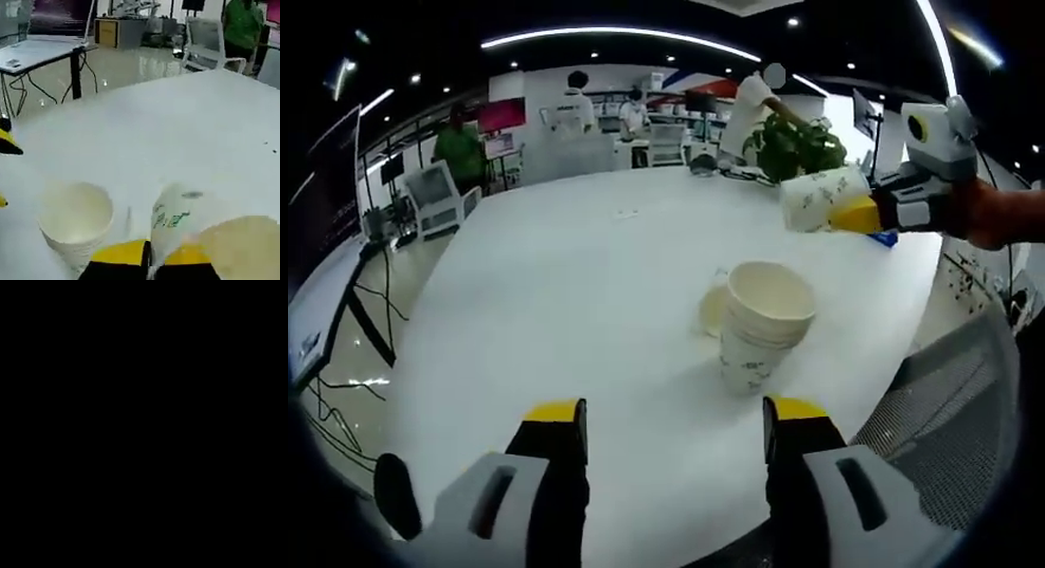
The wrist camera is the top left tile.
[INFO] range to the spot at pixel (210, 109): 0.637 m
[INFO] range to the open laptop at (58, 8): 0.591 m
[INFO] range to the spot at pixel (76, 115): 0.552 m
